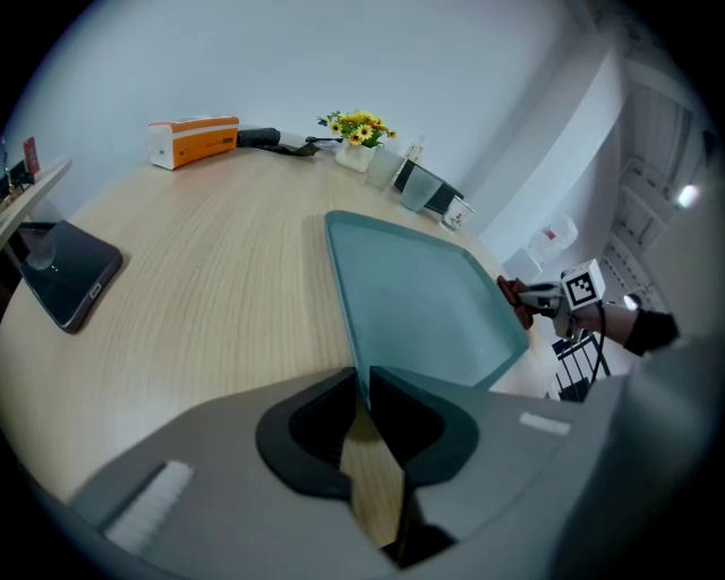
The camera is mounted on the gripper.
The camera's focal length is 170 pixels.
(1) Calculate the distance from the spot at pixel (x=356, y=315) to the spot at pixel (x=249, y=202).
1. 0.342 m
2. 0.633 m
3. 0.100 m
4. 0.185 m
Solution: 4
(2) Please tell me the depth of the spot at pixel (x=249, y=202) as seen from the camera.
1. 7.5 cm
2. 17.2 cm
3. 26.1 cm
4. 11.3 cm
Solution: 2
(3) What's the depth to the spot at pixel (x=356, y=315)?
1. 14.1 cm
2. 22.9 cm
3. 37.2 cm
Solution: 1
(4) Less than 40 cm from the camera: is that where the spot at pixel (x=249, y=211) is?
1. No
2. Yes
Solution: 2
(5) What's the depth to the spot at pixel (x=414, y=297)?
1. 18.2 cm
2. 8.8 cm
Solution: 1
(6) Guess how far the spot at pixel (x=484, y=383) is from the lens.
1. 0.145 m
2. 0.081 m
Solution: 1
